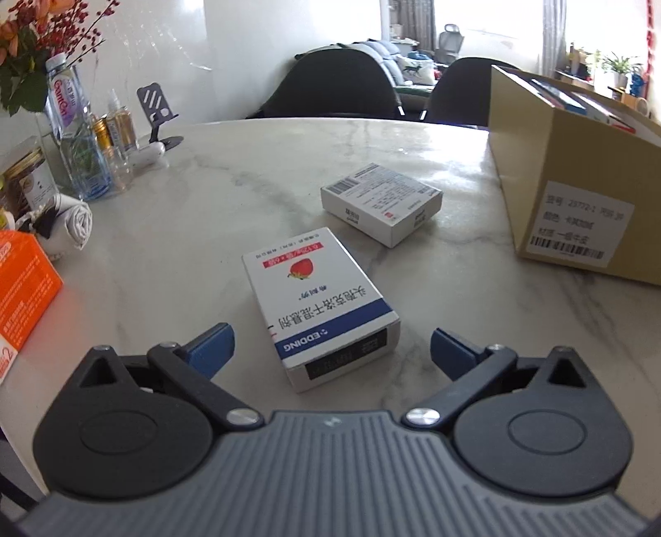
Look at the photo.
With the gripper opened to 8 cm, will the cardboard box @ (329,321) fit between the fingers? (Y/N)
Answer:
Y
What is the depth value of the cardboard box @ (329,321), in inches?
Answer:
5.6 in
